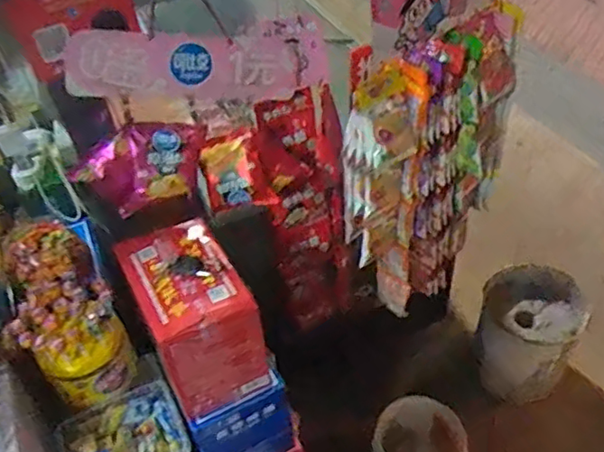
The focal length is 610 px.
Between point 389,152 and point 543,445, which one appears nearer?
point 389,152

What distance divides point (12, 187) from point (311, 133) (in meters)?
0.550

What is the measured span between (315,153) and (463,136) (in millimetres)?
279

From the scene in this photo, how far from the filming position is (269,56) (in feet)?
3.013

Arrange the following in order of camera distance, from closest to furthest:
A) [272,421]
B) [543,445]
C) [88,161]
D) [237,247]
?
[88,161] < [272,421] < [237,247] < [543,445]

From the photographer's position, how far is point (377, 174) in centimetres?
103.8

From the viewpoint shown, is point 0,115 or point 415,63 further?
point 0,115

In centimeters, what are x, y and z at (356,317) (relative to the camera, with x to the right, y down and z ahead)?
(15.2, 25.6, 171.1)

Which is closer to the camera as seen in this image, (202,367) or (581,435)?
(202,367)

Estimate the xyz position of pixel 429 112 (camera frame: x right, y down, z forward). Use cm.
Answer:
(21.5, -19.2, 102.9)

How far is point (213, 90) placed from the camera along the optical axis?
0.899 meters

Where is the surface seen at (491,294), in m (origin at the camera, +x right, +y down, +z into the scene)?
(0.587, 0.212, 1.884)

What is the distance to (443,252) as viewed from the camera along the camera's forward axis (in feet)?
4.382

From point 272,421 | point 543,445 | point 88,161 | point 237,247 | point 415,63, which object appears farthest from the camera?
point 543,445

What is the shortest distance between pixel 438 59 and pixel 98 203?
68.0 cm

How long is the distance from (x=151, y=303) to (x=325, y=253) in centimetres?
48.8

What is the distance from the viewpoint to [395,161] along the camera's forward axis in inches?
40.80

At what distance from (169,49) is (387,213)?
504mm

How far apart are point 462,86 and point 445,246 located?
403 mm

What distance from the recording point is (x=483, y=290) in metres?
1.916

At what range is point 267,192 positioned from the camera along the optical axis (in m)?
0.982

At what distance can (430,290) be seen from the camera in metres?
1.391

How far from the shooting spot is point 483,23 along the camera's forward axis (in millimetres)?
1073
